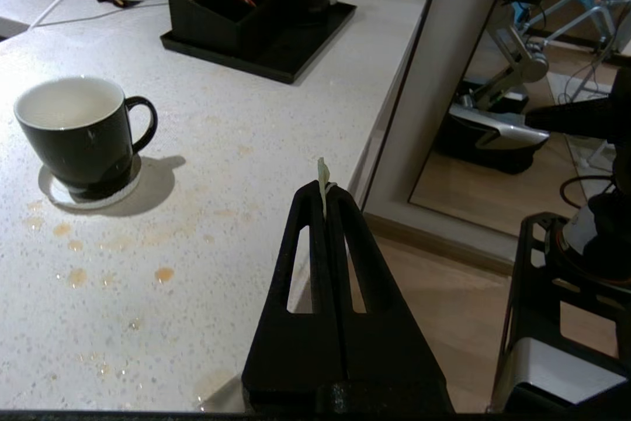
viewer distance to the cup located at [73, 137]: 12.7 in.
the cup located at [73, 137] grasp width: 4.4 in.
